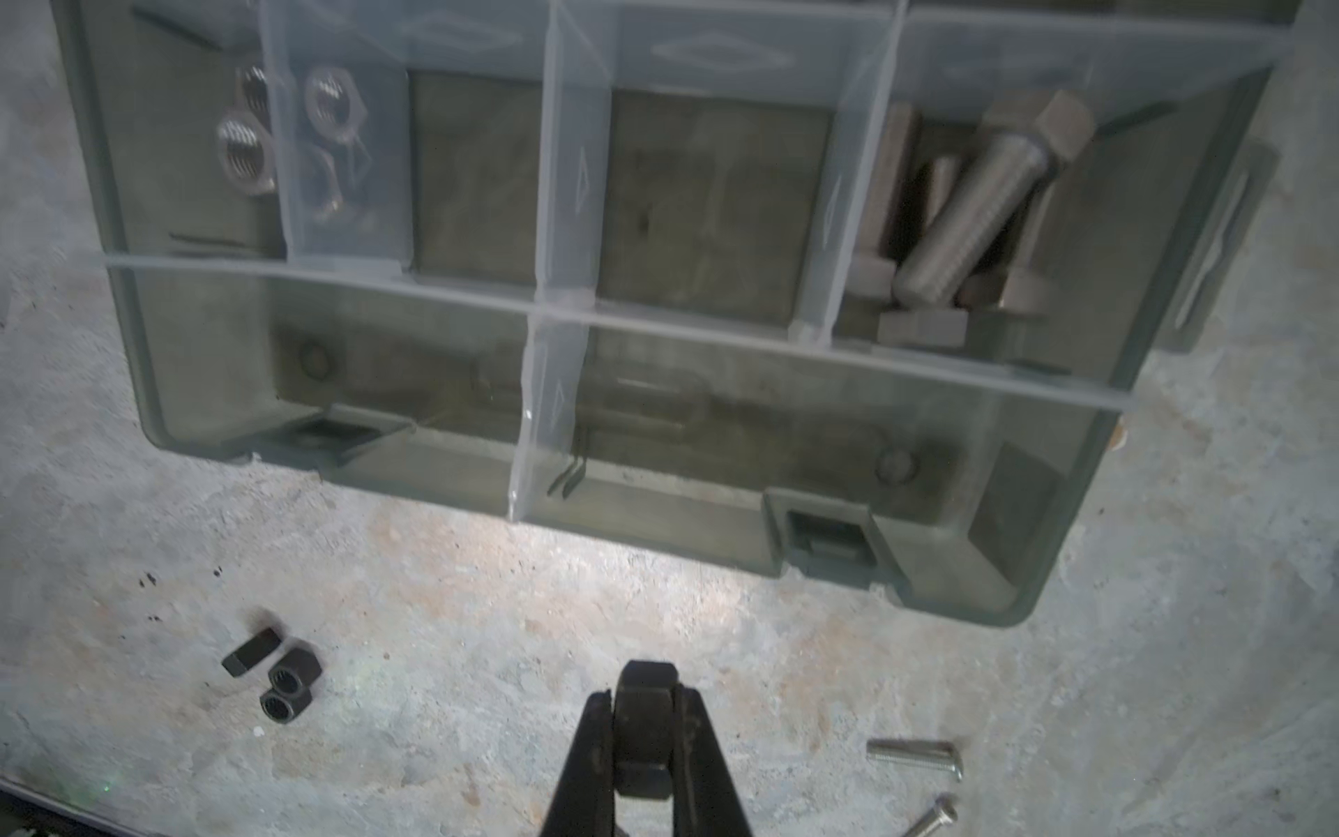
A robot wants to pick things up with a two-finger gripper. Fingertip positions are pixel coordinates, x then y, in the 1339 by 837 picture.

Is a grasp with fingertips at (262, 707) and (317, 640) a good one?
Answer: Yes

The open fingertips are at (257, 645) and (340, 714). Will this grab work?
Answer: No

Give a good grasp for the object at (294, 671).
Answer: [[257, 713], [347, 659]]

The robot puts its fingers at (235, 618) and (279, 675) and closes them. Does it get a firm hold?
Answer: Yes

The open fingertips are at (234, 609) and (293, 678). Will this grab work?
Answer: Yes

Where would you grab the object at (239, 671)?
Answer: [[241, 619], [286, 670]]

